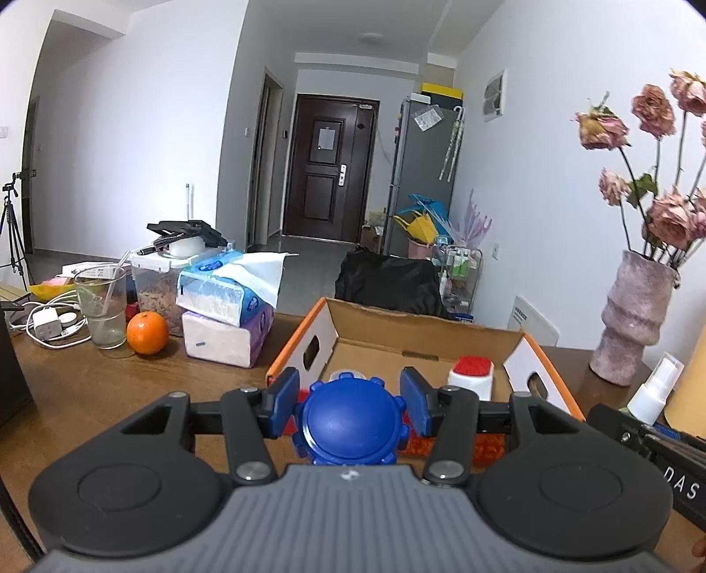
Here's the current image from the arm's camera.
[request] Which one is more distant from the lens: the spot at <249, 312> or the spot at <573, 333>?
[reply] the spot at <573, 333>
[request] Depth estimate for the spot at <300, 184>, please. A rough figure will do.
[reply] around 4518 millimetres
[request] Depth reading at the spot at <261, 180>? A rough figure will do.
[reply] around 3694 millimetres
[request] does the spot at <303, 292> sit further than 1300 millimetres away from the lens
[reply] yes
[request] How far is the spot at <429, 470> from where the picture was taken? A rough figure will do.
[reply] around 60 millimetres
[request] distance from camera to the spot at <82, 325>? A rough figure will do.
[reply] around 408 millimetres
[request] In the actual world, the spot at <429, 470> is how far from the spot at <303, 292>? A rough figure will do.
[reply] around 2759 millimetres
